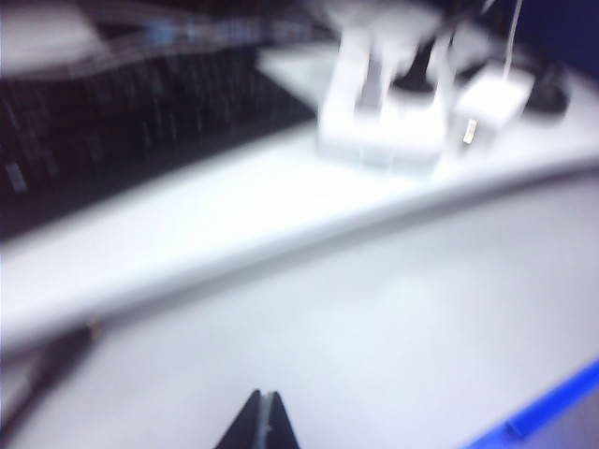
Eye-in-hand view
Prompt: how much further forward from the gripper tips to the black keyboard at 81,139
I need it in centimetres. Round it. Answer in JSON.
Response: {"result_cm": 18}

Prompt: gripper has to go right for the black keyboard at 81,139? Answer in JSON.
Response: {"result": false}

